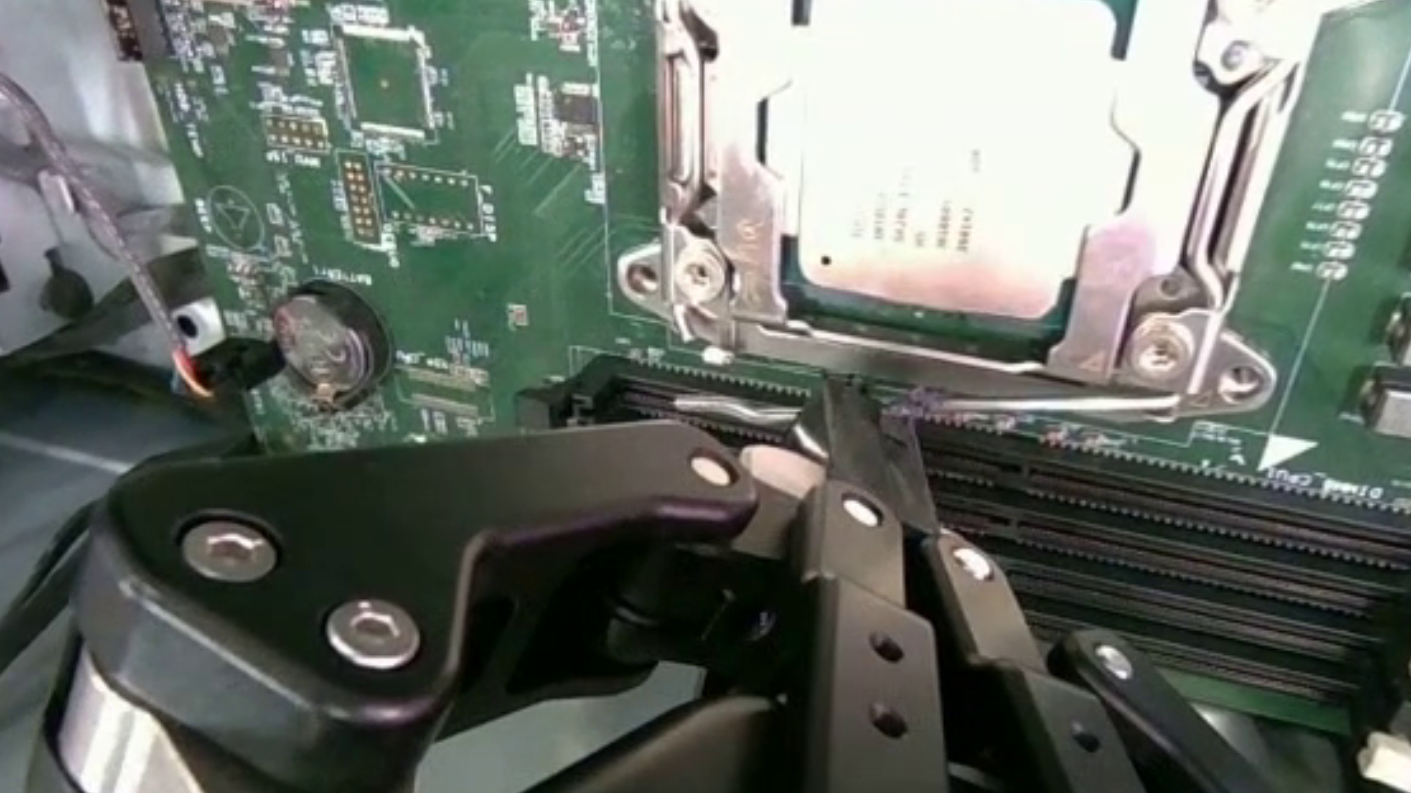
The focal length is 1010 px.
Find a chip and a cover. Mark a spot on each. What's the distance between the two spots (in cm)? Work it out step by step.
Chip: pixel (962, 156), depth ≈ 13.4 cm
Cover: pixel (718, 156), depth ≈ 14.5 cm
Difference across the image ≈ 3.3 cm
Depth difference = 14.5 − 13.4 = 1.1 cm
Total distance = √(difference across the image² + depth difference²) = √(3.3² + 1.1²) = 3.5 cm
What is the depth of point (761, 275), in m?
0.15
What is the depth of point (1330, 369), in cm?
14.1
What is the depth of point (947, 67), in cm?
12.8
